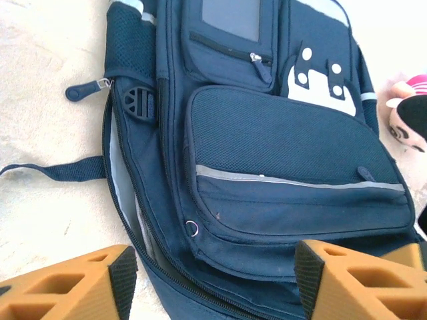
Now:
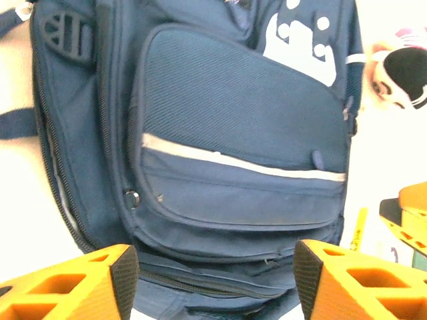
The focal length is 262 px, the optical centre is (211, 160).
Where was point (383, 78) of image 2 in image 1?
[399, 123]
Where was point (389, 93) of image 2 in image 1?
[406, 136]
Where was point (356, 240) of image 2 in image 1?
hidden
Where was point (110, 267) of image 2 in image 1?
on the gripper
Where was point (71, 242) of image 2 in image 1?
hidden
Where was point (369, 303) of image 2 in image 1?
on the gripper
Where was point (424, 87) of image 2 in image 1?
out of view
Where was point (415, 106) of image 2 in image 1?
out of view
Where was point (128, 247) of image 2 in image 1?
on the gripper
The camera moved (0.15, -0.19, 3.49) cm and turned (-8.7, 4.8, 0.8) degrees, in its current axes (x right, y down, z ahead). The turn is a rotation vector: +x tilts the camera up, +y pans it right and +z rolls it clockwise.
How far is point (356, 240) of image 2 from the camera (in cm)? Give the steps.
Match in image 1: hidden, so can't triangulate
Depth ≈ 40.0 cm
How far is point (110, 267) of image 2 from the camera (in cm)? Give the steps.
Match in image 1: it moves with the camera, so can't triangulate
Depth ≈ 7.3 cm
